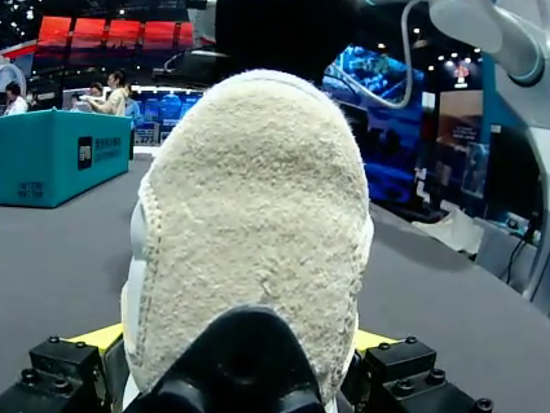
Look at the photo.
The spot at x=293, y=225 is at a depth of 6.6 cm.
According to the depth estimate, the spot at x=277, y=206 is 6.6 cm from the camera.
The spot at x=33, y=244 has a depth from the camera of 18.9 cm.
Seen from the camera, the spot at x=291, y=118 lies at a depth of 6.7 cm.
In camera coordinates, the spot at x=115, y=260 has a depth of 20.0 cm.
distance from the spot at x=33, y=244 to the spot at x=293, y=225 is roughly 27.2 cm
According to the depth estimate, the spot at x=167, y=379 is 5.0 cm from the camera.
